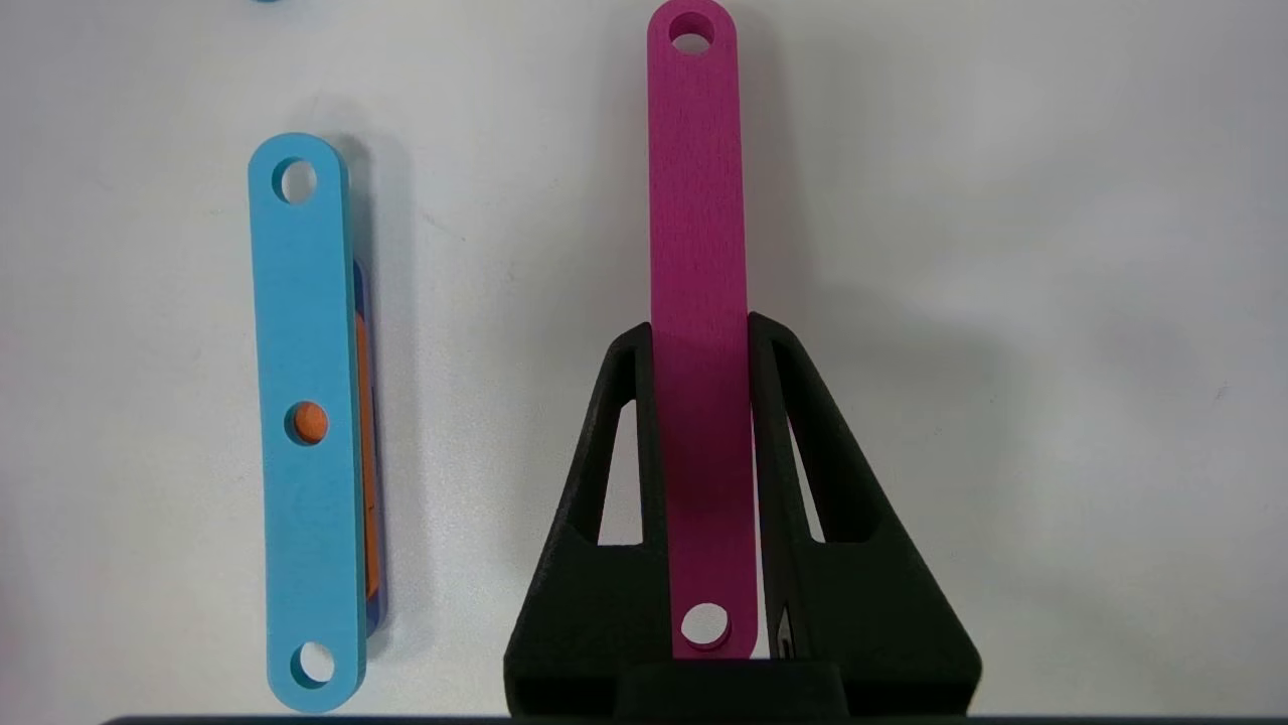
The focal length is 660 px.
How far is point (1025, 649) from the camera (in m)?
0.14
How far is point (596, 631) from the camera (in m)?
0.08
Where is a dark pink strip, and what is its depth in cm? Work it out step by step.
Position in the image: (701, 253)
Opposite edges: (651, 331), (747, 327)
Apparent span = sqrt((747 - 651)**2 + (331 - 327)**2) = 96 px
Actual span ~ 1.8 cm
Distance = focal length * actual span / apparent span = 660 * 1.8 / 96 = 12.4 cm
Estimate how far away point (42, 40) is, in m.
0.15
